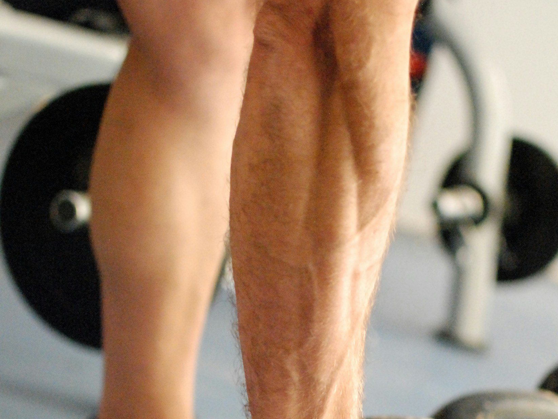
From where this photo was taken, how far away is the black weight plate @ <524, 212>? (Unit: m) Format: JSON
Answer: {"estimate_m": 2.65}
